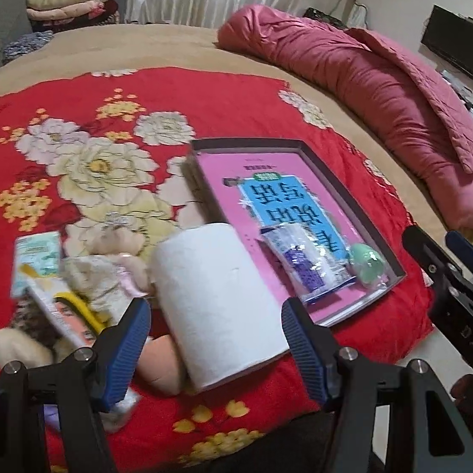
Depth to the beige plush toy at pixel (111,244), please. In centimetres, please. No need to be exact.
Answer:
Approximately 24 cm
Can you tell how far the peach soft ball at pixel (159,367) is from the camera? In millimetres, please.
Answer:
Approximately 181 mm
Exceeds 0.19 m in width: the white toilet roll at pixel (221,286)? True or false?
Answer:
False
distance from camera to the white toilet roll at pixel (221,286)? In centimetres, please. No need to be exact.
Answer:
Approximately 19 cm
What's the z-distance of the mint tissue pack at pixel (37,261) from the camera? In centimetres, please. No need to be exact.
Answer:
Approximately 21 cm
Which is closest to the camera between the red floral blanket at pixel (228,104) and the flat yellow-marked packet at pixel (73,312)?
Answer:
The flat yellow-marked packet
